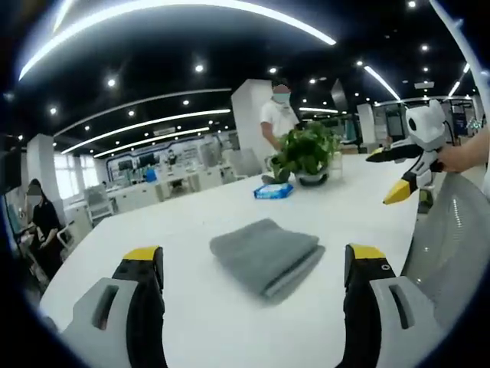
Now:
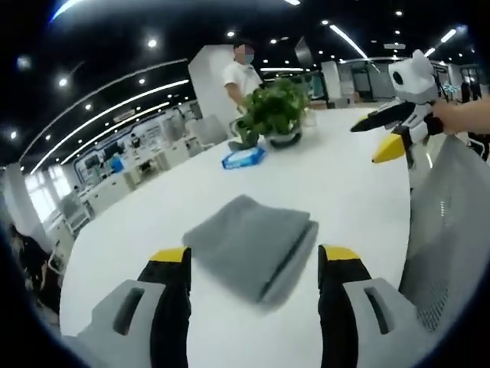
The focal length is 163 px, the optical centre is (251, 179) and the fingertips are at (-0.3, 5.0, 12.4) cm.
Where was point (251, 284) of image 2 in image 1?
[259, 281]
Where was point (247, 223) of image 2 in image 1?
[267, 238]
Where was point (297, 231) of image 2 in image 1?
[306, 249]
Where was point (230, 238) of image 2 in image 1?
[250, 247]
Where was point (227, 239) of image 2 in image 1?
[248, 247]
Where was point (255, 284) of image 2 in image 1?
[262, 281]
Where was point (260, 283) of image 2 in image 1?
[267, 279]
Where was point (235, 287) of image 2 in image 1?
[245, 281]
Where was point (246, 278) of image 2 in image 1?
[256, 275]
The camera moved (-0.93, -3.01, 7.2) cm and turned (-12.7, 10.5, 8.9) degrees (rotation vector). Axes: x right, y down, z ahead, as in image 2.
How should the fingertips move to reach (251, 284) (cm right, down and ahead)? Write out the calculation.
Same point in image 1: (259, 281)
Lens distortion: large, but it has little effect on this depth
Without the rotation = (259, 281) rotated by (12.7, -10.5, -8.9) degrees = (241, 236)
Parallax in y = 236 - 284 = -48 px
Pixels from centre = 236 - 179 = 57 px
Depth = (focal length × move down - pixels from centre × move ahead) / parallax = (163 × (-3.01) - 57 × 7.2) / (-48) = (-490.63 - 410.4) / (-48) = -901.03 / (-48) = 18.8 cm
Right of the camera ≈ 0.0 cm
Down from the camera ≈ 14.4 cm
Offset = (right, down, depth) - fingertips = (0.0, 14.4, 18.8) - (-0.3, 5.0, 12.4) = (0.3, 9.4, 6.4) cm
Between the fingers? no
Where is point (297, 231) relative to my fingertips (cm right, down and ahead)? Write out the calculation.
Same point in image 1: (306, 249)
Lens distortion: too large to triangulate
Depth by eye ≈ 25.3 cm
Right of the camera ≈ 7.6 cm
Down from the camera ≈ 8.6 cm
Offset = (right, down, depth) - fingertips = (7.6, 8.6, 25.3) - (-0.3, 5.0, 12.4) = (7.9, 3.6, 12.9) cm
Between the fingers? no
